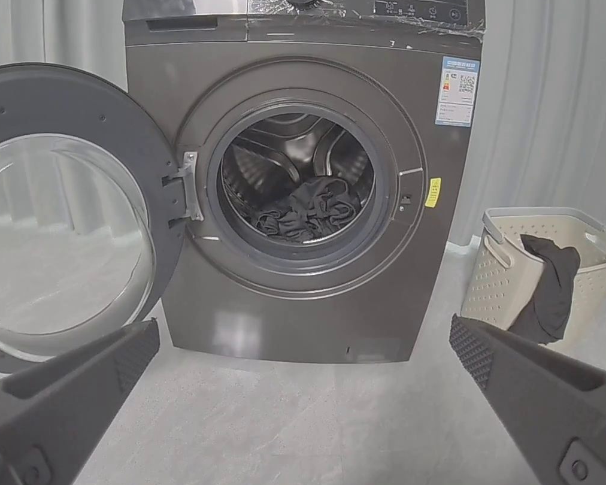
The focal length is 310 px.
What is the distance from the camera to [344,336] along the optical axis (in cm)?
72.5

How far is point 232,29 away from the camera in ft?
1.256

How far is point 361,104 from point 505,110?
89.2 cm

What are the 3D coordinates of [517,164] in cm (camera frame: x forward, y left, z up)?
(106.4, -85.6, 26.8)

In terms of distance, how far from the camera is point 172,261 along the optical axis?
0.537 m

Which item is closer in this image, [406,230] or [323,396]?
[406,230]

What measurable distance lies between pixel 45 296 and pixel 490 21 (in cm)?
137.7

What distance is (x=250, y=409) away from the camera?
0.685 metres

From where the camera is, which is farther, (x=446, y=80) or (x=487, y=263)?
(x=487, y=263)

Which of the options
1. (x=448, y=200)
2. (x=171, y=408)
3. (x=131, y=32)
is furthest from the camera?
(x=171, y=408)

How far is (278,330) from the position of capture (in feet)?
2.363

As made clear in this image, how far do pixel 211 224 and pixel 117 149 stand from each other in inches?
9.37

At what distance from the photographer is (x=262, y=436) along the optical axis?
0.634 meters

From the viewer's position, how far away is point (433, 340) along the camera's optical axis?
86.2 cm

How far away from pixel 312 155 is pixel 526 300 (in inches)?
24.75

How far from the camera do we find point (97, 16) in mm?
748

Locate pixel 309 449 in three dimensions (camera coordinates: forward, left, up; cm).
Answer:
(61.3, -1.4, -43.6)

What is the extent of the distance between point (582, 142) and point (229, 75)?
1461 mm

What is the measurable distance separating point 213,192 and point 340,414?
556 millimetres

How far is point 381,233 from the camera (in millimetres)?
580

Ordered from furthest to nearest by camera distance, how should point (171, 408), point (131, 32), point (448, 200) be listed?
point (171, 408)
point (448, 200)
point (131, 32)

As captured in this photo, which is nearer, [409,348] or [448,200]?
[448,200]

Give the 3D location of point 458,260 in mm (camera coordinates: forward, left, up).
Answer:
(1188, -619, -93)
